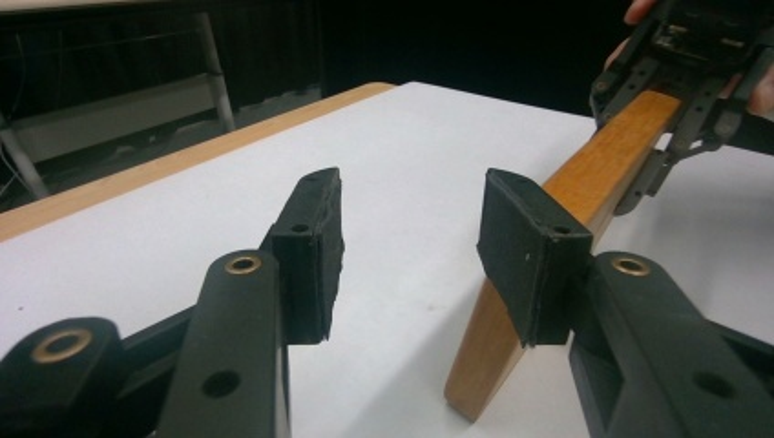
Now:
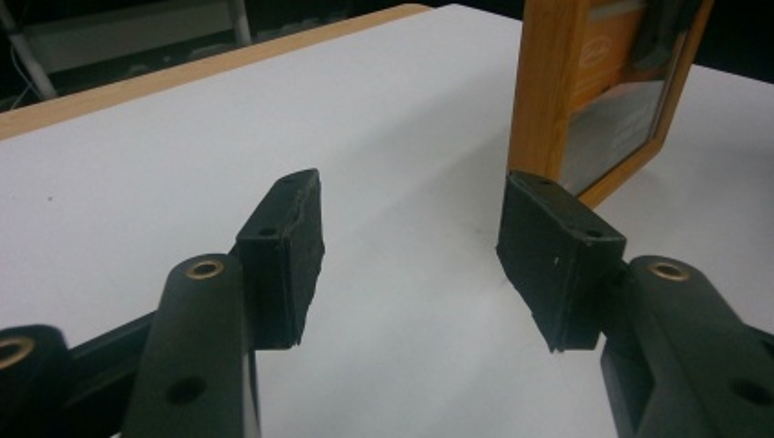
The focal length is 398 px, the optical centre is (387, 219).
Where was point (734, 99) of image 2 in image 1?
hidden
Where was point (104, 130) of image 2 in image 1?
[81, 232]
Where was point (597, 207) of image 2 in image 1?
hidden
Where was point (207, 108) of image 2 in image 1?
[180, 202]
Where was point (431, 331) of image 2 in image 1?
[389, 415]
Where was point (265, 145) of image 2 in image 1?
[235, 235]
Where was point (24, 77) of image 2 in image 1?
[10, 168]
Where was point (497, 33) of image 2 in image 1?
[454, 107]
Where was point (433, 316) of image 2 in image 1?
[391, 400]
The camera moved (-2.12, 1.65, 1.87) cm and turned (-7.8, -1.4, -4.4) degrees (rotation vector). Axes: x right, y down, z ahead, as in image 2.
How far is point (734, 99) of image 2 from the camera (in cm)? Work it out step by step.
In image 1: hidden, so can't triangulate
Estimated depth ≈ 40.2 cm
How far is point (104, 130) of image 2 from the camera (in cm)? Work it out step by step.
In image 1: (81, 232)
Lens distortion: small
Without the rotation = (81, 232) rotated by (7.8, 1.4, 4.4) degrees = (96, 155)
Shift in y = 155 − 130 = 25 px
Pixels from centre = 155 − 219 = -64 px
Depth = (focal length × move down − pixels from centre × move ahead) / shift = (398 × 1.65 − (-64) × 1.87) / 25 = (656.7 − (-119.68)) / 25 = 776.38 / 25 = 31.1 cm
